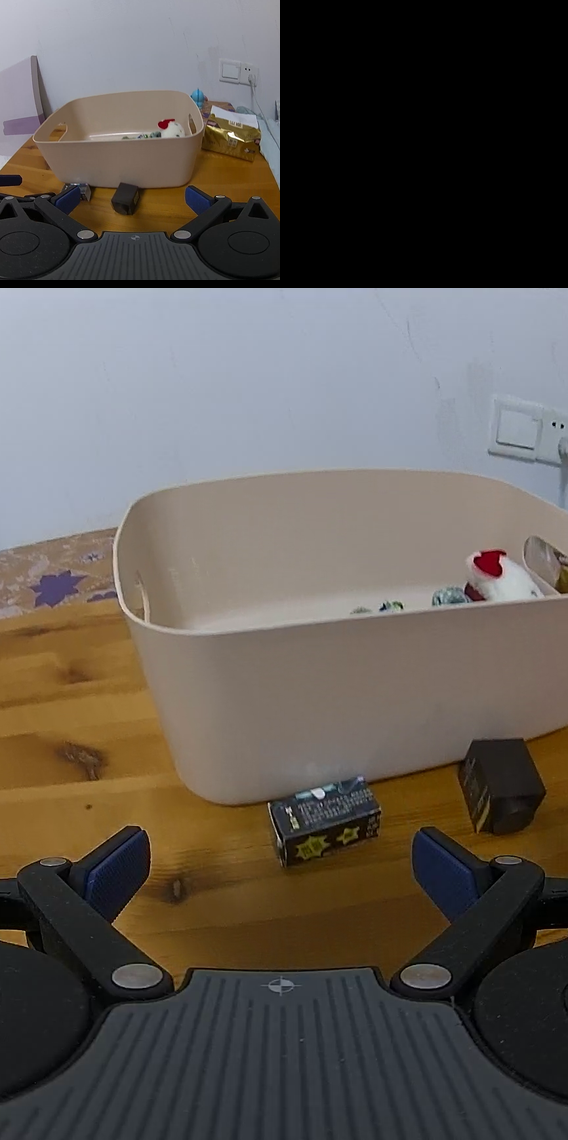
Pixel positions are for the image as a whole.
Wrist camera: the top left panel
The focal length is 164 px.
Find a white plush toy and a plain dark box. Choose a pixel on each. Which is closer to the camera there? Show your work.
White plush toy: at (173, 129), depth ≈ 31.1 cm
Plain dark box: at (125, 198), depth ≈ 24.4 cm
Depths: 24.4 < 31.1
Closer to the camera: plain dark box
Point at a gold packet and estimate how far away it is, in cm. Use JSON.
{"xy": [232, 139], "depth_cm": 30.0}
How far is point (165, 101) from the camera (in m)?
0.374
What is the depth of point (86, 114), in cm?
41.7
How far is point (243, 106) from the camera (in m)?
0.568
